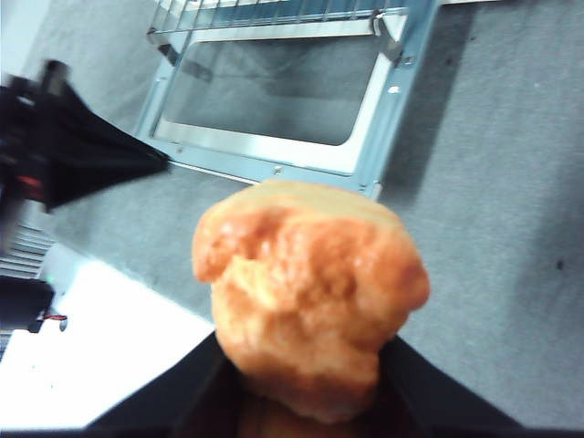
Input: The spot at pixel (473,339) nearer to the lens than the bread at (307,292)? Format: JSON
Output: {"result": false}
